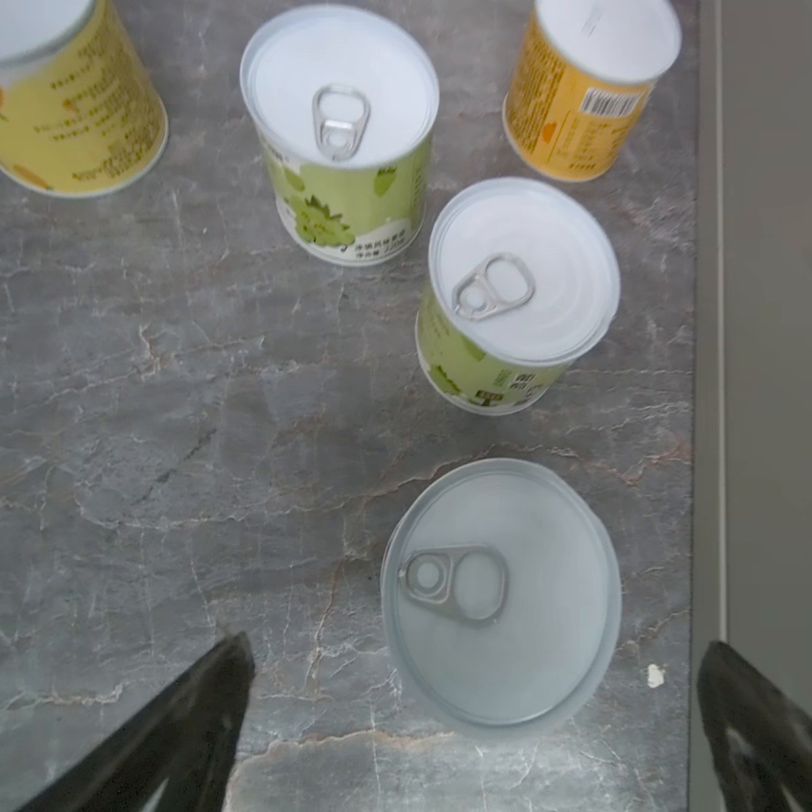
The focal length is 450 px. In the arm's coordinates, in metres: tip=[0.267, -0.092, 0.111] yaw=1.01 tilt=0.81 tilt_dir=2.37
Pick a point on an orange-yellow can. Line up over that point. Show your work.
Orange-yellow can: at (34, 72)
Spot straight below the gripper: (434, 634)
Offset right in the image ~ -0.146 m
Offset up in the image ~ 0.173 m
Image right, in the arm's axes = (cos(yaw), sin(yaw)) = (cos(1.01), sin(1.01)) = (0.532, 0.847)
Image up, in the arm's axes = (-sin(yaw), cos(yaw)) = (-0.847, 0.532)
Move = offset right * image right + offset up * image up = -0.146 * (0.532, 0.847) + 0.173 * (-0.847, 0.532) = (-0.224, -0.032) m
Target = tip + move = (0.267, -0.092) + (-0.224, -0.032) = (0.043, -0.124) m
Distance to move = sqrt((-0.224)**2 + (-0.032)**2) = 0.226 m
Lined up to begin with (within 0.02 m)? 0.226 >= 0.02, so no
